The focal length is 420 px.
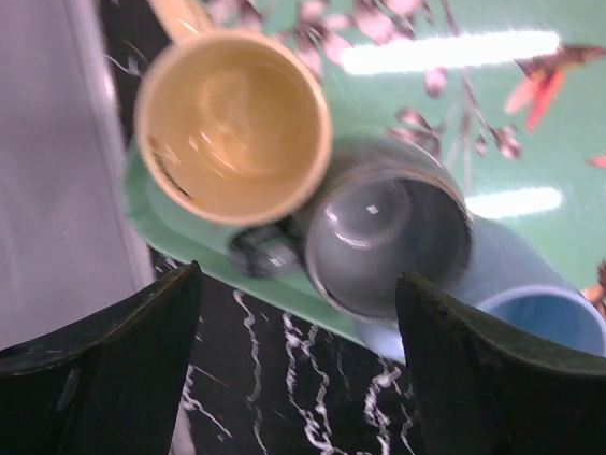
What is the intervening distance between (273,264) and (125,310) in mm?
116

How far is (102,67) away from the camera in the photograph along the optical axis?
0.260 meters

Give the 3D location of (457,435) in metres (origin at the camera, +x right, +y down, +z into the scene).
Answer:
(0.032, 0.044, 0.088)

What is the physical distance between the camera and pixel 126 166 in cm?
26.3

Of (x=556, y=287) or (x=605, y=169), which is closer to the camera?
(x=556, y=287)

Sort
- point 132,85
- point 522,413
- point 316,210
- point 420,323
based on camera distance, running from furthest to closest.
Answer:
point 132,85
point 316,210
point 420,323
point 522,413

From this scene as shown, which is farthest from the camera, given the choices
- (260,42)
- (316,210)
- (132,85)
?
(132,85)

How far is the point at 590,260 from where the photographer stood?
0.297m

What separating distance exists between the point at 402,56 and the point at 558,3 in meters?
0.096

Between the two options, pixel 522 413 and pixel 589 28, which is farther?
pixel 589 28

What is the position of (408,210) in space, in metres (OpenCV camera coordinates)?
(0.067, -0.011, 0.266)

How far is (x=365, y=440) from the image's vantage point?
0.352 metres

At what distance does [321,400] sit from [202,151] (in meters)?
0.219

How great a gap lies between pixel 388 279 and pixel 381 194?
5.6 cm

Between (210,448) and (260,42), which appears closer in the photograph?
(260,42)

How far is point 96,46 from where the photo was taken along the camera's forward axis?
25.7cm

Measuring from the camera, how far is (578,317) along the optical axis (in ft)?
0.742

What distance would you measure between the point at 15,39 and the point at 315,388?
11.89 inches

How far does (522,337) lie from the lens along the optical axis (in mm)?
86

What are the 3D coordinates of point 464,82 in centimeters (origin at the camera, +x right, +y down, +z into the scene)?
(10.0, -9.0, 25.9)

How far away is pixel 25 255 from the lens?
21.4 centimetres

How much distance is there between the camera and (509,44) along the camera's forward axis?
0.253m

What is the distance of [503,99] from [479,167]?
4.4cm
